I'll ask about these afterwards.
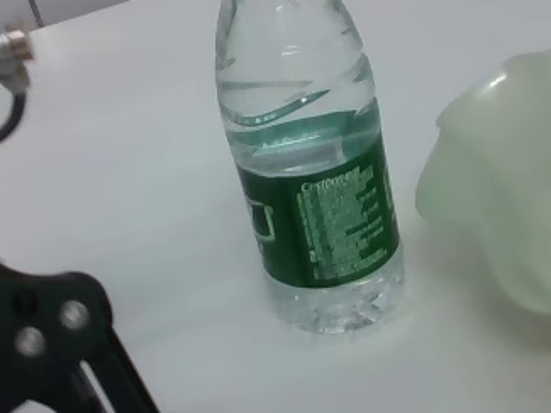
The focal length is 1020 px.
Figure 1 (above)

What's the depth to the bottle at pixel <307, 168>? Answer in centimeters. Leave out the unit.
37.9

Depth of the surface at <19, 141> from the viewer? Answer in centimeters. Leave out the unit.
64.7

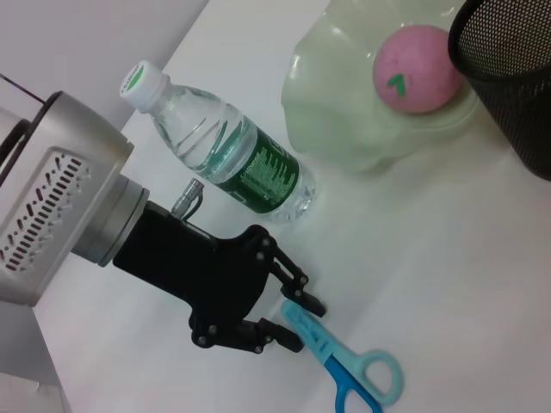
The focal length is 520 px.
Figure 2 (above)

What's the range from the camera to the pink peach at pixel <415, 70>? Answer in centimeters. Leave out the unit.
37.1

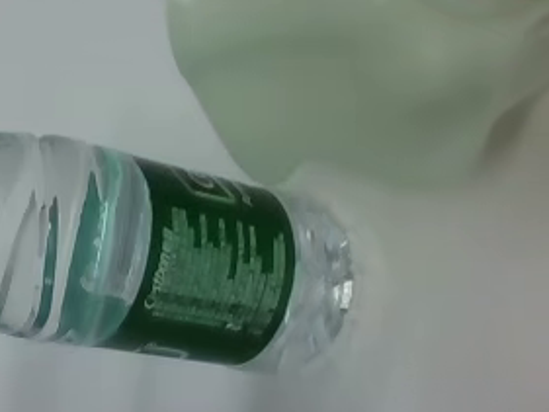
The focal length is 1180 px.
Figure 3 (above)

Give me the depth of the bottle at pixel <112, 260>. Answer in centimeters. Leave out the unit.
32.8

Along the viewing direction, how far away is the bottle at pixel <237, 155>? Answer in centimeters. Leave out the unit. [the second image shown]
39.4

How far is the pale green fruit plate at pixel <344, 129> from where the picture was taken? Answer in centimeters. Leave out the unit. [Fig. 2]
44.2

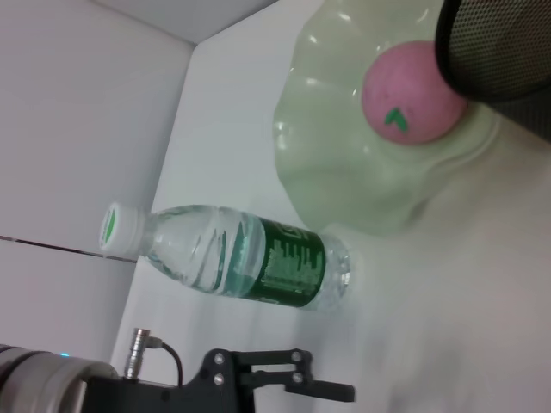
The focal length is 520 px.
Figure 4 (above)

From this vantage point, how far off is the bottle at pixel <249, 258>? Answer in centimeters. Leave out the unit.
34.1

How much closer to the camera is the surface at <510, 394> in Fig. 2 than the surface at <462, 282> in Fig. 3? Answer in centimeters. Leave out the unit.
6.9

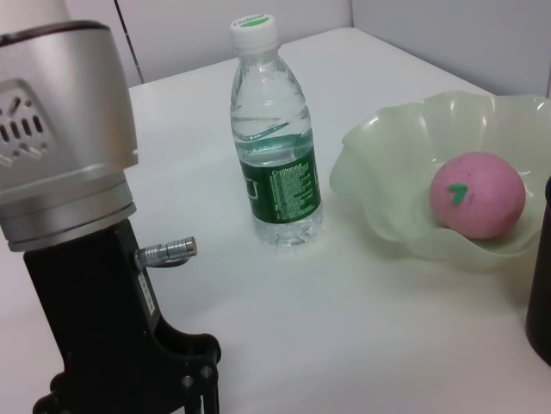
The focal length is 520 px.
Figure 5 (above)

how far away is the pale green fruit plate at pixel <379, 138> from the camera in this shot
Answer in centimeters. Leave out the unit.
46.3

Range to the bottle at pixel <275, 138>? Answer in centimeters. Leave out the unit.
37.2

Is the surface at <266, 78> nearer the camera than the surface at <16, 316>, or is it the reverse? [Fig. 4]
surface at <266, 78>

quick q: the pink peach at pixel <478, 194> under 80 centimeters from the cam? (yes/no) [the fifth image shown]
yes

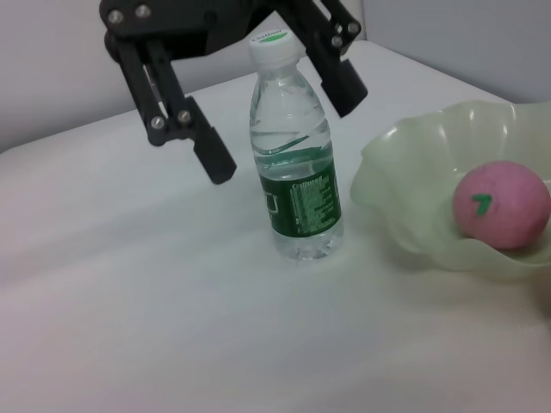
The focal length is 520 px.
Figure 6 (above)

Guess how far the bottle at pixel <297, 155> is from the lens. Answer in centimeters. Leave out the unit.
37.2

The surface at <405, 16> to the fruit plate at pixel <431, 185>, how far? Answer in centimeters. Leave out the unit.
36.7

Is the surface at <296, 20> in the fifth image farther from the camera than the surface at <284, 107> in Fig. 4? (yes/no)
yes

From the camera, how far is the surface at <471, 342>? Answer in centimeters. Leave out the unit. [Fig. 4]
29.7

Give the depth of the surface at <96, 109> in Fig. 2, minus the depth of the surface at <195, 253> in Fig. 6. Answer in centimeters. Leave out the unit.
37.0

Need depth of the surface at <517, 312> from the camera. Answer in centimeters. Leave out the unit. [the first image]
41.4

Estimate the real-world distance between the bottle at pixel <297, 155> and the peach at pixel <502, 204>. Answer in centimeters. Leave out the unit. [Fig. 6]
14.6

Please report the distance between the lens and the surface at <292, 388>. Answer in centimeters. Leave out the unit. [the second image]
37.4

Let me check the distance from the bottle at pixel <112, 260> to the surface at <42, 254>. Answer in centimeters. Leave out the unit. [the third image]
2.0

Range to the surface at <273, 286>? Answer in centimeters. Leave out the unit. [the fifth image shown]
39.7

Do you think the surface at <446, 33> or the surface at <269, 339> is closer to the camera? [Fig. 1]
surface at <269, 339>

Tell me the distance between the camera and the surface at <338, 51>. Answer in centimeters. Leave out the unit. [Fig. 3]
38.4

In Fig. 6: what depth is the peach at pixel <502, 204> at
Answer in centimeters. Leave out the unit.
36.4

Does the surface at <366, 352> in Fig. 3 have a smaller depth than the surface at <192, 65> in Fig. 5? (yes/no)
yes

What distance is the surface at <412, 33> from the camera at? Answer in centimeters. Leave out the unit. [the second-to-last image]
71.4

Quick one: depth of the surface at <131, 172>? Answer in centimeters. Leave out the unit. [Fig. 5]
57.4

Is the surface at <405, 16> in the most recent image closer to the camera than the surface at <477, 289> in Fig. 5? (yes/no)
no

